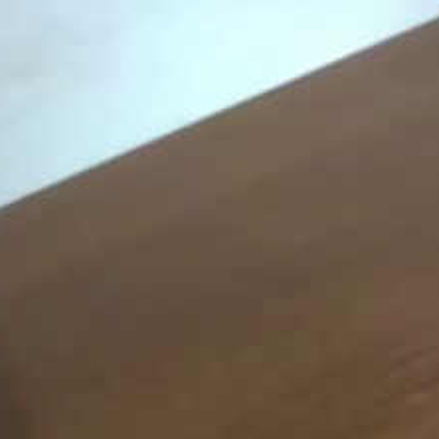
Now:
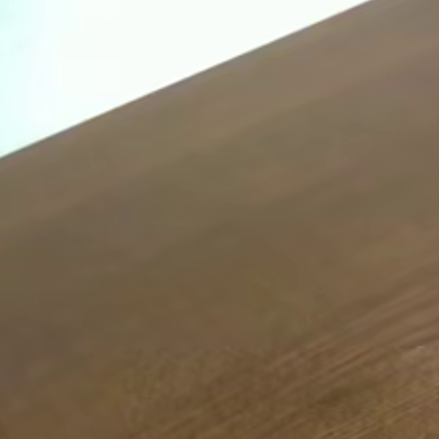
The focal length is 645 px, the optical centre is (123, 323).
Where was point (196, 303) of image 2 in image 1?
[222, 344]
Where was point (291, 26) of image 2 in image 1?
[311, 68]
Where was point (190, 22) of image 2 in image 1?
[217, 67]
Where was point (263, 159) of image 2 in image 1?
[283, 205]
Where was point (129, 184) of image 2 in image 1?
[160, 225]
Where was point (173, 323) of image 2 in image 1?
[201, 362]
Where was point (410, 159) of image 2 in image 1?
[416, 212]
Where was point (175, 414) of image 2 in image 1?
out of view
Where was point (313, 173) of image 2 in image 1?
[328, 222]
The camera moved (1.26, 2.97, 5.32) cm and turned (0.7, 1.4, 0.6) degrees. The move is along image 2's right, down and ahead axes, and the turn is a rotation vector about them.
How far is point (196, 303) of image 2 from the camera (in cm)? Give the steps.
Match in image 1: (222, 344)
Lens distortion: small
With the camera's turn undone = (222, 344) rotated by (-0.7, -1.4, -0.6) degrees = (206, 351)
Parallax in y = 351 - 303 = 48 px
Pixels from centre = 351 - 323 = 28 px
Depth = (focal length * move down - pixels from centre * move ahead) / parallax = (645 * 2.97 - 28 * 5.32) / 48 = (1915.65 - 148.96) / 48 = 1766.69 / 48 = 36.8 cm
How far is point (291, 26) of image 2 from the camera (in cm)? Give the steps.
Match in image 1: (311, 68)
Lens distortion: small
With the camera's turn undone = (311, 68) rotated by (-0.7, -1.4, -0.6) degrees = (291, 77)
Parallax in y = 77 - 26 = 51 px
Pixels from centre = 77 - 323 = -246 px
Depth = (focal length * move down - pixels from centre * move ahead) / parallax = (645 * 2.97 - (-246) * 5.32) / 51 = (1915.65 - (-1308.72)) / 51 = 3224.37 / 51 = 63.2 cm
